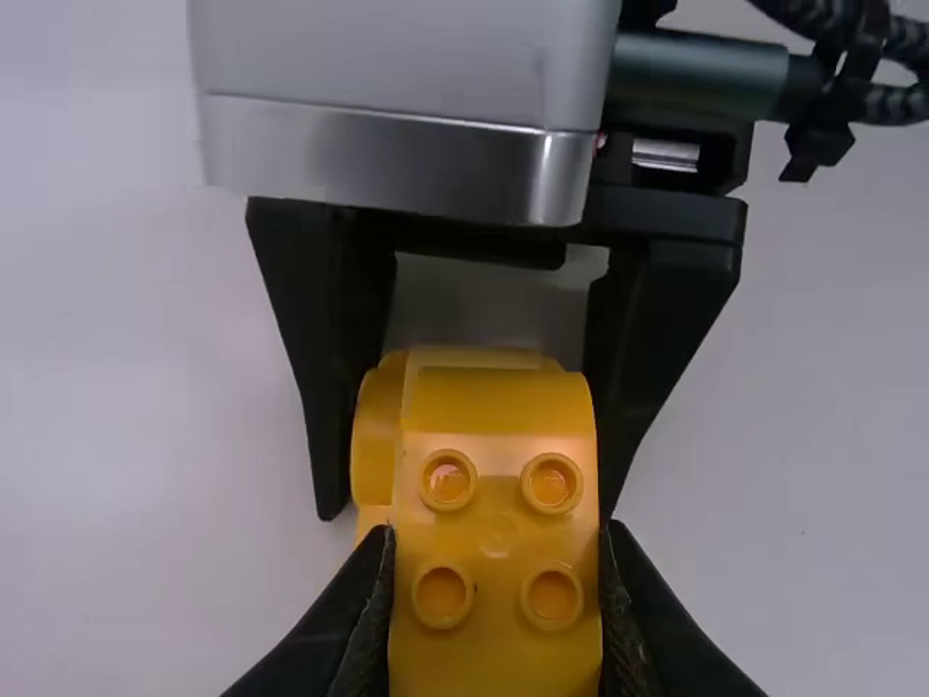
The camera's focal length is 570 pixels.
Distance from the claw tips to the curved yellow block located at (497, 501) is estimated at 1.3 cm.
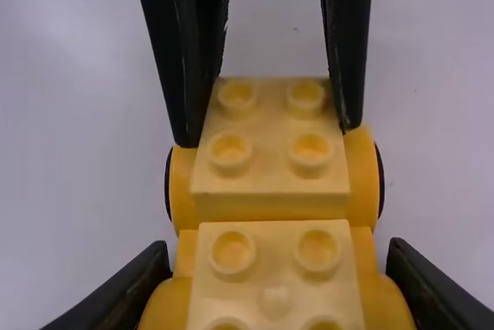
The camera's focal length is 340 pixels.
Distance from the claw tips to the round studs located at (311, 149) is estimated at 3.7 cm.
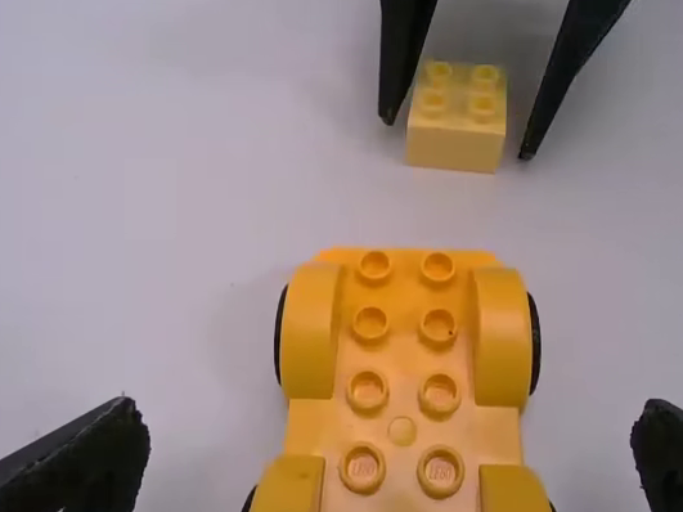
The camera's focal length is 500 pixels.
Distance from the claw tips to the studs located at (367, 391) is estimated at 1.9 cm.
